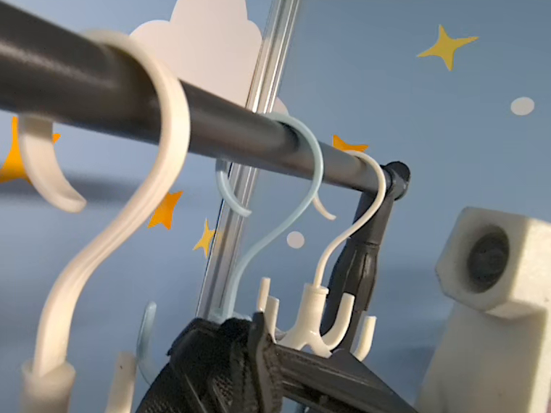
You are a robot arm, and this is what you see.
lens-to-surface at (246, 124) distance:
174mm.
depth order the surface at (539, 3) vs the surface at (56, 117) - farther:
The surface at (539, 3).
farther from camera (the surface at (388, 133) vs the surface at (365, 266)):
The surface at (388, 133).
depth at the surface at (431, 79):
761mm.
